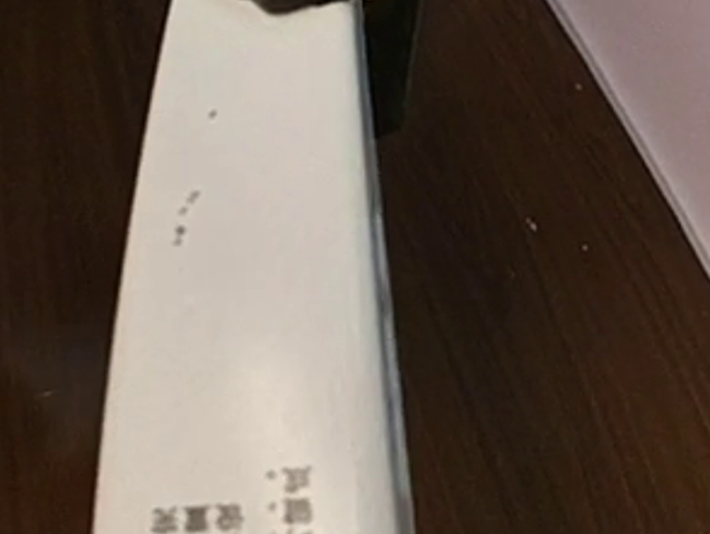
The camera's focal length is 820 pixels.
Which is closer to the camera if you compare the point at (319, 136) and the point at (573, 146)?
the point at (319, 136)
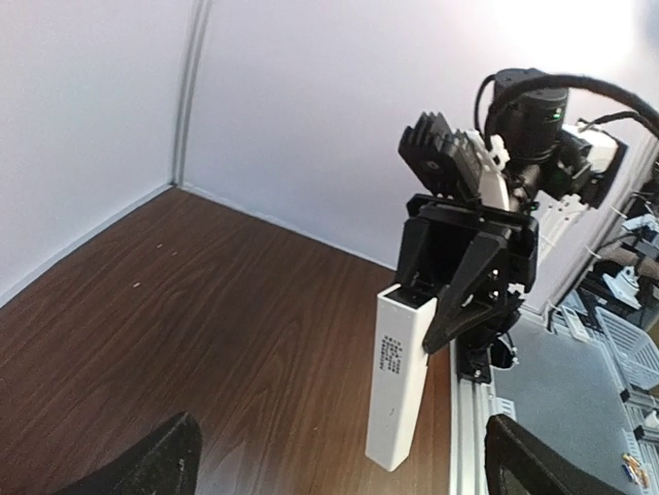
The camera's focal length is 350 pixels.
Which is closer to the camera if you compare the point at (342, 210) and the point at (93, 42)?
the point at (93, 42)
